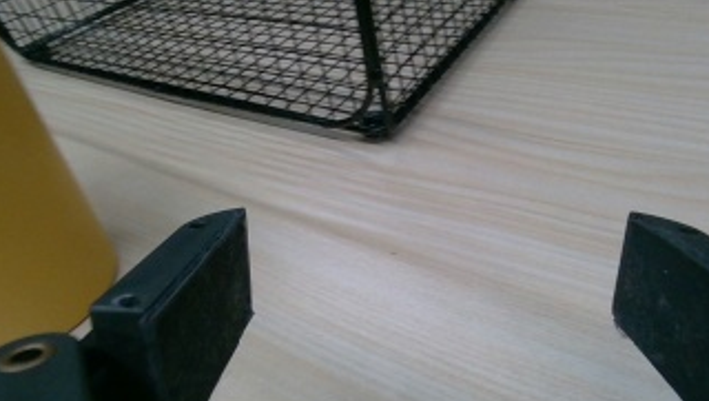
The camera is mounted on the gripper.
Q1. Estimate how far from the lens the spot at <552, 176> is. In inches, please. Round it. Digits only.
A1. 8

Q2. Estimate how far from the lens the spot at <295, 328> is. In inches, please. Round it. Digits only.
A2. 6

Q3. Estimate how far from the lens the spot at <300, 160> is. In inches, please. Round it. Digits only.
A3. 9

Q4. Estimate how far from the lens the spot at <608, 103> is. In inches, please. Round it. Digits only.
A4. 9

